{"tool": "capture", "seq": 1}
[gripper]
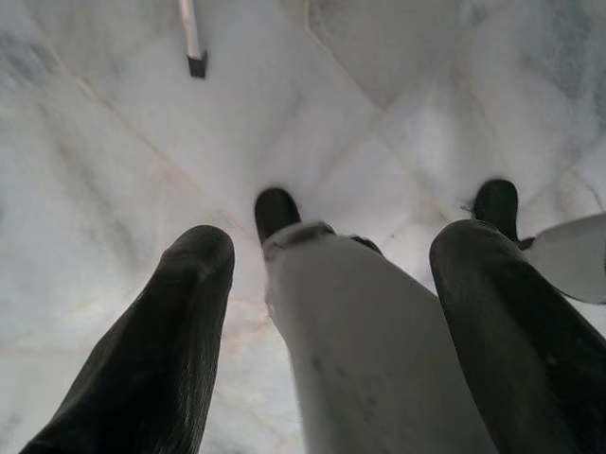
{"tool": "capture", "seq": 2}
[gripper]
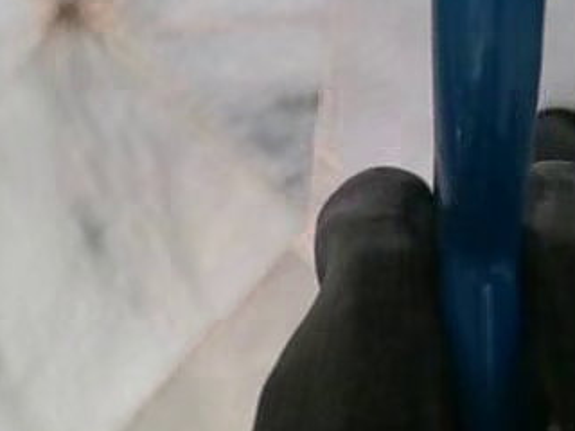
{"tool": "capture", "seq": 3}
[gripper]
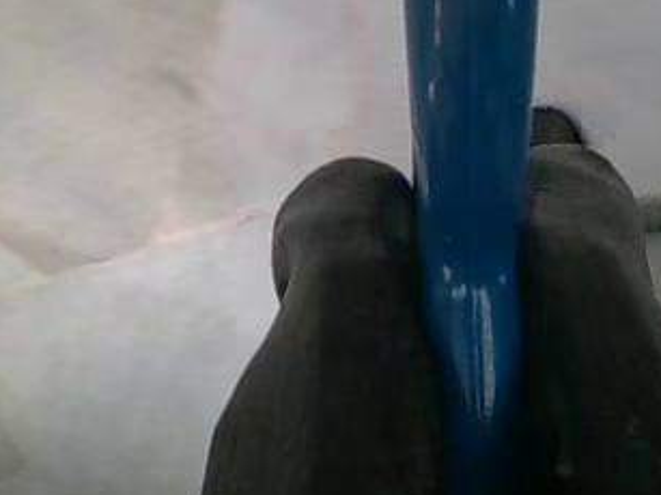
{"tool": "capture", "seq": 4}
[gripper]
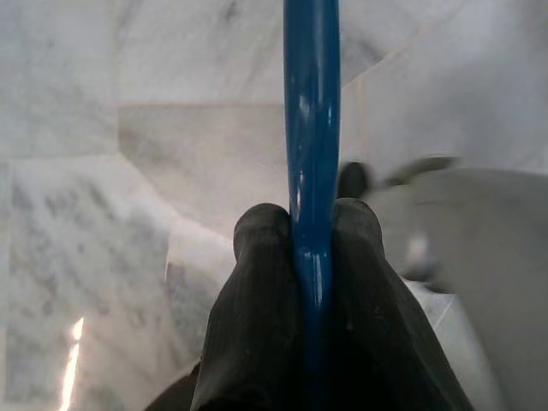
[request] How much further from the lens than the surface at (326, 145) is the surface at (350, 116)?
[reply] ~527 mm
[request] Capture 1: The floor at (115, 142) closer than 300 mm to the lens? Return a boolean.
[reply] false
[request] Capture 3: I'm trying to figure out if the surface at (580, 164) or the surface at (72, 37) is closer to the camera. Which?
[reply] the surface at (580, 164)
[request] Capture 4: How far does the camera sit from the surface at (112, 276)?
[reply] ~688 mm
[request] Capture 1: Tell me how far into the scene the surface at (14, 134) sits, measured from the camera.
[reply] ~554 mm
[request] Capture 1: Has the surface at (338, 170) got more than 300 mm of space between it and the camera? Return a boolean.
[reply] true
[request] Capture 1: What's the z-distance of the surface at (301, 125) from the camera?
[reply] ~574 mm
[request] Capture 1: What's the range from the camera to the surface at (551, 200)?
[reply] ~621 mm
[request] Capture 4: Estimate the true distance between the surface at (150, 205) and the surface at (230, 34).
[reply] ~344 mm
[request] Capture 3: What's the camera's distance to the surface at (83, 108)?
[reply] ~646 mm
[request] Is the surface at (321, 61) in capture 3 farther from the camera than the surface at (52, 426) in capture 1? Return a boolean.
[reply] true
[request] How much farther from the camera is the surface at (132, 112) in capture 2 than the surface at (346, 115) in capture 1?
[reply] 136 mm
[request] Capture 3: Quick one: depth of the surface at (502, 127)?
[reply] ~68 mm
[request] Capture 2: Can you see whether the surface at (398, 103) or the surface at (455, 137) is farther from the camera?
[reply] the surface at (398, 103)
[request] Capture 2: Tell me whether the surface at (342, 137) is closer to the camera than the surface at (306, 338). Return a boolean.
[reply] false
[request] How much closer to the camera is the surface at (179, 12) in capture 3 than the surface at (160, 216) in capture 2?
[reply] 99 mm
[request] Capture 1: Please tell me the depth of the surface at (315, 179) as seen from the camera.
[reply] ~592 mm
